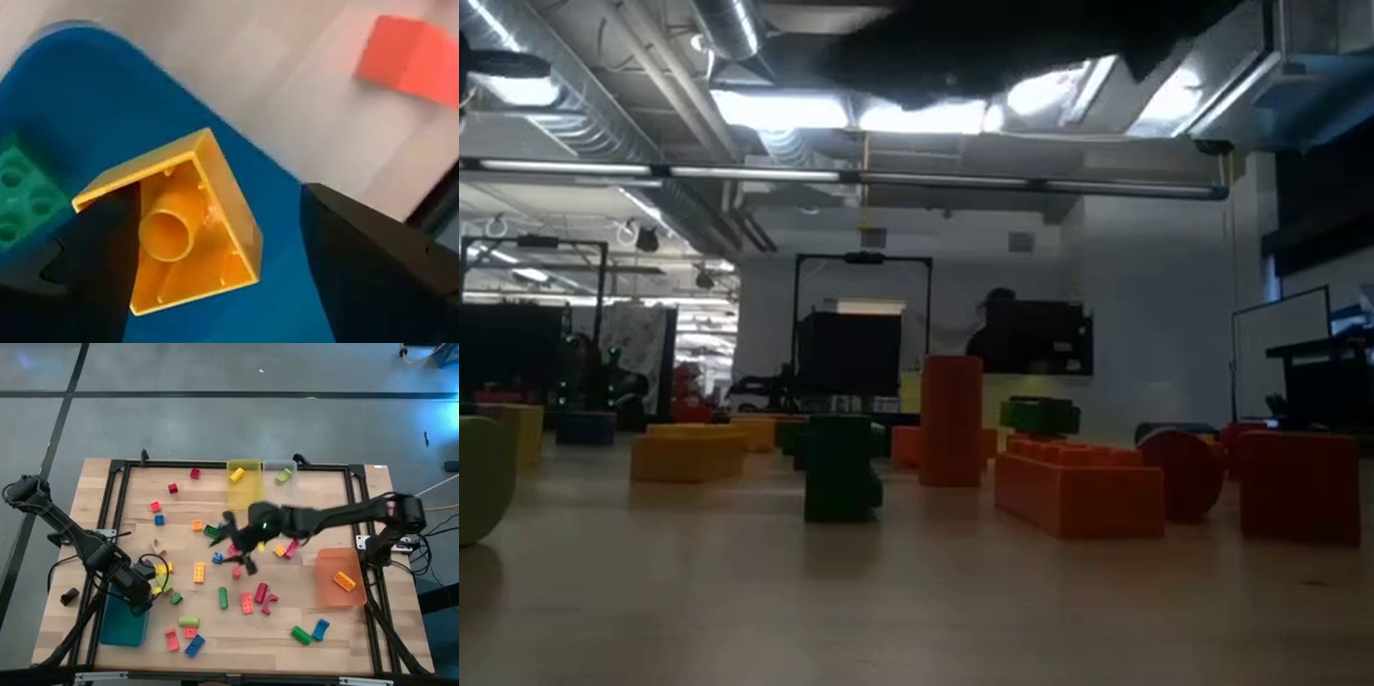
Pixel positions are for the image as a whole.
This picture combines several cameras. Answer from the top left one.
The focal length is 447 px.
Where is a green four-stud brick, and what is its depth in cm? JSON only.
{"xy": [7, 193], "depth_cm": 16.1}
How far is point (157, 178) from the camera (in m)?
0.106
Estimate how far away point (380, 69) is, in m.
0.203
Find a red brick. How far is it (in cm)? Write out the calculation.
Position in the image: (437, 66)
Edge pixels: (427, 100), (448, 34)
Apparent size = √((448 − 427)² + (100 − 34)²) = 69 px
True size ≈ 3.2 cm
Distance = focal length × true size / apparent size = 447 × 3.2 / 69 = 20.7 cm
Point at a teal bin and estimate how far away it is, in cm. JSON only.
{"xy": [69, 121], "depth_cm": 18.1}
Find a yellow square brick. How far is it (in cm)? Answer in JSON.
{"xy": [179, 226], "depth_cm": 10.4}
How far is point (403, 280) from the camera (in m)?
0.064
